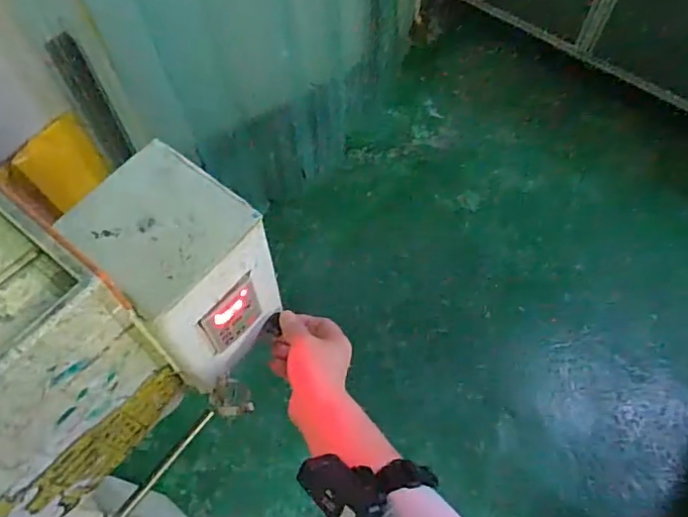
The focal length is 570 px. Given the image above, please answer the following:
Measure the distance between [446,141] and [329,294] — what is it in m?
0.69

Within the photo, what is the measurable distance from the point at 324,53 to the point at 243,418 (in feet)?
2.96

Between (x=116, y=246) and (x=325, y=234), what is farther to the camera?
(x=325, y=234)

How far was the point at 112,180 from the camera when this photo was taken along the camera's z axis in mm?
492

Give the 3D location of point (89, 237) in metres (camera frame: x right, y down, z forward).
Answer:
(-0.208, -0.017, 0.464)

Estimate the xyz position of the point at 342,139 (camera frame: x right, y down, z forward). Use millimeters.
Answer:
(-4, -341, 1638)

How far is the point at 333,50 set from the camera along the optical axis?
1.41 metres

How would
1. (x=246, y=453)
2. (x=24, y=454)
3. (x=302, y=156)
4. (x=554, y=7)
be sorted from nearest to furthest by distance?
(x=24, y=454) < (x=246, y=453) < (x=302, y=156) < (x=554, y=7)

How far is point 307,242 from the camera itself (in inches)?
64.55

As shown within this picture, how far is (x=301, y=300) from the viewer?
1.65 metres

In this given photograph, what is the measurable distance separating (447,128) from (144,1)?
1.18m

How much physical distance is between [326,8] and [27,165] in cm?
73.1

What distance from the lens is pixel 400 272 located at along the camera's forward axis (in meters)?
1.53

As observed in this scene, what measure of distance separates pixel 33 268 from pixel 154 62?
75.5cm

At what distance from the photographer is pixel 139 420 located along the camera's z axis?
1.785ft

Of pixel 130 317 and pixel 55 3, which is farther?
pixel 55 3

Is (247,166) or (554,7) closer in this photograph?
(247,166)

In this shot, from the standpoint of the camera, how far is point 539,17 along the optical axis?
1.80m

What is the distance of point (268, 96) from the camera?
1323 mm

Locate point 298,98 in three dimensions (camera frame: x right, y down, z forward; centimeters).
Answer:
(-11.2, -39.2, 139.3)

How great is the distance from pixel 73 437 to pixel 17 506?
0.07 m

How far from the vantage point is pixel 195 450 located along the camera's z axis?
52.38 inches

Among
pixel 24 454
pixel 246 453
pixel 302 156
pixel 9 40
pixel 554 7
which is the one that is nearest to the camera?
pixel 24 454
